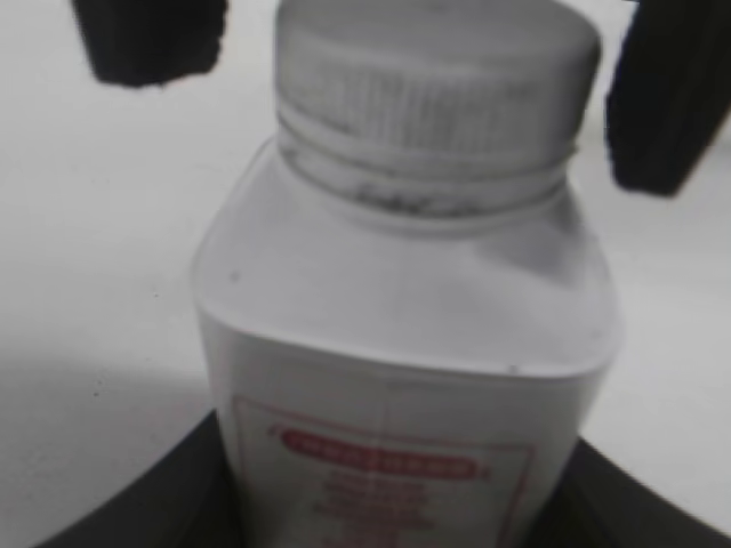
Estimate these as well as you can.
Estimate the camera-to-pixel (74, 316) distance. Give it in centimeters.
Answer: approx. 17.5 centimetres
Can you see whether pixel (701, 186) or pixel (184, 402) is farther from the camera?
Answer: pixel (701, 186)
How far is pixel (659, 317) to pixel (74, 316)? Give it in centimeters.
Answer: approx. 19.0 centimetres
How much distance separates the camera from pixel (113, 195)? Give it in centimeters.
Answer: approx. 22.5 centimetres
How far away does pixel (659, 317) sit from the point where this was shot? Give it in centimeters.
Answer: approx. 19.2 centimetres
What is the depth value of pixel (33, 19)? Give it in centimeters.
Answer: approx. 36.7 centimetres
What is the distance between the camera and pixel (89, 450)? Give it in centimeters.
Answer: approx. 14.1 centimetres
